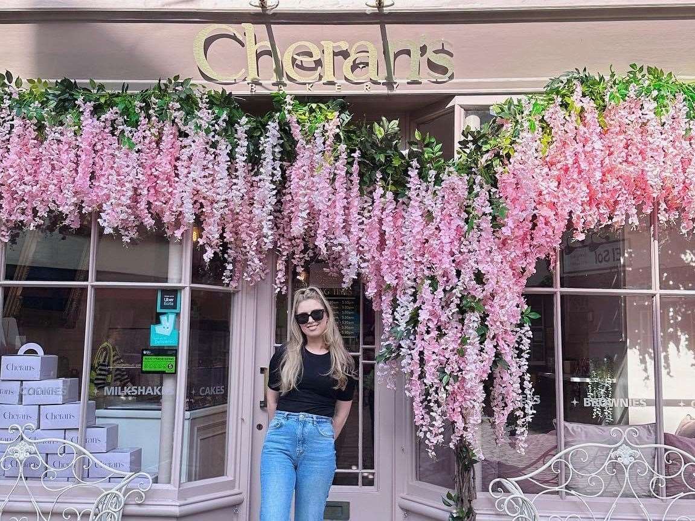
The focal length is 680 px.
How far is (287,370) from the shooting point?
11.9ft

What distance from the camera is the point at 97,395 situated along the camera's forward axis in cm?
406

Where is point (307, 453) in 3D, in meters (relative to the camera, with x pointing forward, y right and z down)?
(3.50, -0.21, 1.00)

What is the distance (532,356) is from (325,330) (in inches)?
49.1

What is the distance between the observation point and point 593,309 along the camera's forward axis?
4.06 metres

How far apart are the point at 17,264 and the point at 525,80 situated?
336 cm

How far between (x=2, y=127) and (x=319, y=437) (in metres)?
2.60

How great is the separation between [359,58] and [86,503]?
3.15 meters

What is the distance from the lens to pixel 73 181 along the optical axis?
392cm

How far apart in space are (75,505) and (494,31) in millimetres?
3844

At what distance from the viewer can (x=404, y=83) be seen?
4.28m

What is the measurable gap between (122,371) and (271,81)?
2040 mm

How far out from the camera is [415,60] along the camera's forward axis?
4.27m

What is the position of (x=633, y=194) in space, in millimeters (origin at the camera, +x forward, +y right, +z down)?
(3893, 1610, -371)

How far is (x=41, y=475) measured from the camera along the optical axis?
3.97m

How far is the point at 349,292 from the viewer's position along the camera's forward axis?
4.50 meters

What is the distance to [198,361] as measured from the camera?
4.12 meters

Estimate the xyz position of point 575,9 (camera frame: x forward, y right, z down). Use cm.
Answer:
(432, 143, -157)
